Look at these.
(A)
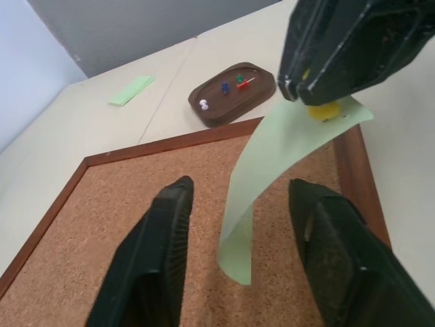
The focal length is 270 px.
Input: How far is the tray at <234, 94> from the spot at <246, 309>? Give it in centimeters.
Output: 21.4
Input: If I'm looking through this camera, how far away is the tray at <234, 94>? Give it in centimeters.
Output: 28.7
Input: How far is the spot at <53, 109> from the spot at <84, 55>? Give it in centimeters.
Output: 28.6
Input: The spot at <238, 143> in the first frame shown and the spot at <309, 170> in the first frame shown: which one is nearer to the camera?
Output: spot at <309, 170> in the first frame shown
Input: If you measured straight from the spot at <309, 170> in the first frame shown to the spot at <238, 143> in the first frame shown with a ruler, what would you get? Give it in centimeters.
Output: 6.8
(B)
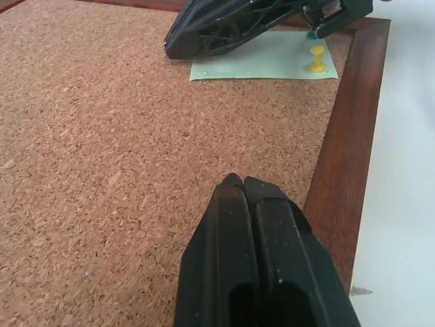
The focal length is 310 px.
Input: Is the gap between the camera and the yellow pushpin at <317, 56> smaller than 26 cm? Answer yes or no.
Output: Yes
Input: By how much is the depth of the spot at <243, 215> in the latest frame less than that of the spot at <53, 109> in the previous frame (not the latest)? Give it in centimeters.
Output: 55.8
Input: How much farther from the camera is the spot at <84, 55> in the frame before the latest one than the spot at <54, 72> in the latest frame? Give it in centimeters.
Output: 65.4
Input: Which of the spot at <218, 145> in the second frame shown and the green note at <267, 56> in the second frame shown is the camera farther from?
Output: green note at <267, 56> in the second frame shown
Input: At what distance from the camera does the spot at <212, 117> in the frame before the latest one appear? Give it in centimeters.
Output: 27.2
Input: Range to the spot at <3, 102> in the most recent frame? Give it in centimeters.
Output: 15.6
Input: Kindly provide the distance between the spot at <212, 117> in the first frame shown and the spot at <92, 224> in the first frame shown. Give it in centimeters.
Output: 14.9
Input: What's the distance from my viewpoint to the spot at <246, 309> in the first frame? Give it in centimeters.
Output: 13.1
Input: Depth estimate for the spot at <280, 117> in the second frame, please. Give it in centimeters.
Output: 13.4
